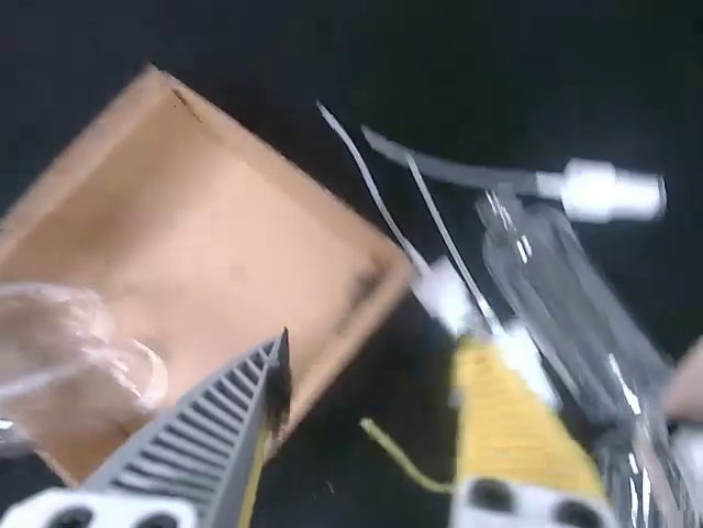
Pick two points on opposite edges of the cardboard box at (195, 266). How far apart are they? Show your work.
Physical size ≈ 12.8 cm
Endpoints: (141, 339), (280, 155)
Size in the image = √((280 - 141)² + (339 - 155)²) = 231 px
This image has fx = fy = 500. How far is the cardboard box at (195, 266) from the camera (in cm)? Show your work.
Depth = focal length · physical size / size in the image = 500 · 12.8 / 231 = 27.7 cm
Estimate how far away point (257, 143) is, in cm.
25.2
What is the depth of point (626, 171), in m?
0.259
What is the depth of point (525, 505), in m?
0.075
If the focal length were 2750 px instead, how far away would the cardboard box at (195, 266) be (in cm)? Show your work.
Depth = focal length · physical size / size in the image = 2750 · 12.8 / 231 = 152.4 cm
